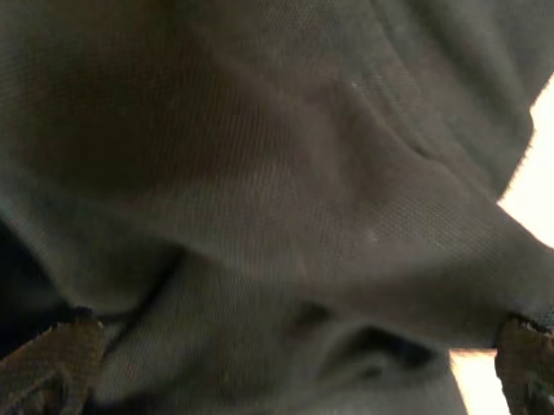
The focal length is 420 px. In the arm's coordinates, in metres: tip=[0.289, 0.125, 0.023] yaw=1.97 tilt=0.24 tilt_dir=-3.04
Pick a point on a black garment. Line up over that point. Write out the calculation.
Black garment: pixel (228, 123)
Going straight down, the gripper lands at: (292, 292)
Gap right in the picture ≈ -0.015 m
Gap up in the picture ≈ 0.046 m
Picture right, in the arm's axes = (cos(yaw), sin(yaw)) = (cos(1.97), sin(1.97)) = (-0.389, 0.921)
Picture up, in the arm's axes = (-sin(yaw), cos(yaw)) = (-0.921, -0.389)
Move = gap right × picture right + gap up × picture up = -0.015 × (-0.389, 0.921) + 0.046 × (-0.921, -0.389) = (-0.037, -0.032) m
Goal = tip + move = (0.289, 0.125) + (-0.037, -0.032) = (0.252, 0.093) m
Length of the move = √((-0.037)² + (-0.032)²) = 0.049 m
Lined up before moving (within 0.02 m)? 0.049 ≥ 0.02, so no
